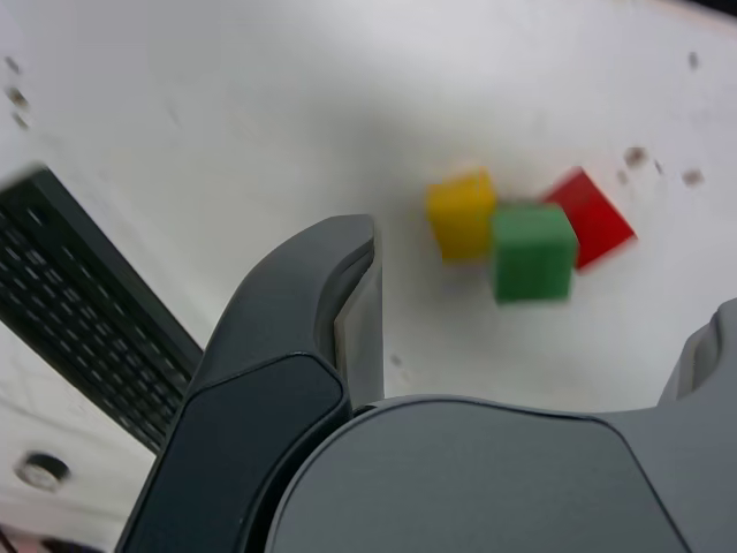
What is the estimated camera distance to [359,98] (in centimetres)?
26.6

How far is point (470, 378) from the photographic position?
391 mm

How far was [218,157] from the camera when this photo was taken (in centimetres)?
29.6

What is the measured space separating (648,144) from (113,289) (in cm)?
37.9

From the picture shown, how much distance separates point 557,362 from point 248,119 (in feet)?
0.983

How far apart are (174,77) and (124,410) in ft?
1.032

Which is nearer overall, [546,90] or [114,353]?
[546,90]

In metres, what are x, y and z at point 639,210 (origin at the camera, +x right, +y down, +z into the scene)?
(0.176, -0.043, 0.285)

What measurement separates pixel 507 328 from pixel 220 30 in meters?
0.283

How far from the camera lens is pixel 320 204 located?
30.8 cm

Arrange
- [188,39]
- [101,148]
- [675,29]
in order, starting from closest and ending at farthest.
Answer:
[675,29]
[188,39]
[101,148]

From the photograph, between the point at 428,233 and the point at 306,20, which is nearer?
the point at 306,20

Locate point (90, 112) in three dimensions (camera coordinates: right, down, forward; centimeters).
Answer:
(-17.7, -10.6, 28.7)

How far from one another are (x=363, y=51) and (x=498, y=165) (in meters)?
0.105

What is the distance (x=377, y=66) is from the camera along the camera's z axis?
254 millimetres

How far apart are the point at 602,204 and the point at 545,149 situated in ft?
0.157

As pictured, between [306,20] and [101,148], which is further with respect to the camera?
[101,148]

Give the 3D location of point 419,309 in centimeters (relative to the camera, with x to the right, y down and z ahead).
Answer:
(4.3, 2.5, 35.2)

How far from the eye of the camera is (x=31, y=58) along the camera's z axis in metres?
0.273

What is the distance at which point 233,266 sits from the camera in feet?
1.137

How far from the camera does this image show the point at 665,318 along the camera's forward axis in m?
0.330

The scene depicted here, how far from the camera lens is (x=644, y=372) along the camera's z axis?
363 mm

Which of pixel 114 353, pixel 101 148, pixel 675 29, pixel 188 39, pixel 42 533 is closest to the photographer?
pixel 675 29
